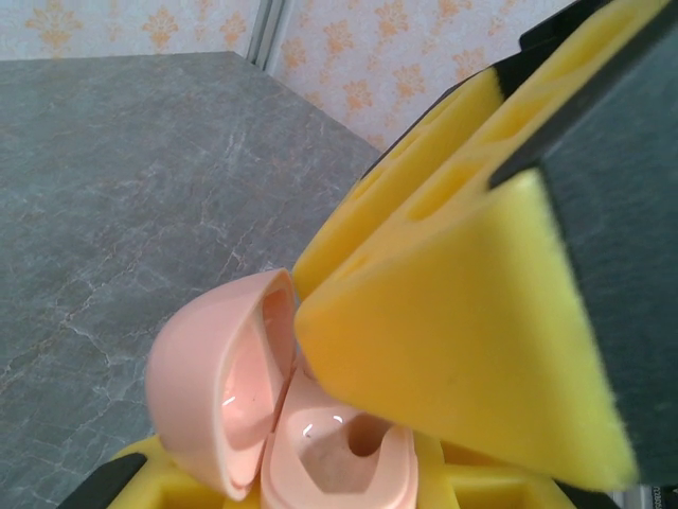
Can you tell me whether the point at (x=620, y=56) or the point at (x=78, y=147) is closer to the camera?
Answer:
the point at (x=620, y=56)
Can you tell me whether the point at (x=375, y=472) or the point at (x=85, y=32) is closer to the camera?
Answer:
the point at (x=375, y=472)
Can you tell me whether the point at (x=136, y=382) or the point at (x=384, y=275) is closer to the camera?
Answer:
the point at (x=384, y=275)
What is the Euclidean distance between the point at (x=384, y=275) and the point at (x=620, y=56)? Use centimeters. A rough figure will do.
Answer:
roughly 3 centimetres
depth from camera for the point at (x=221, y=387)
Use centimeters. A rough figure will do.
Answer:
roughly 5 centimetres
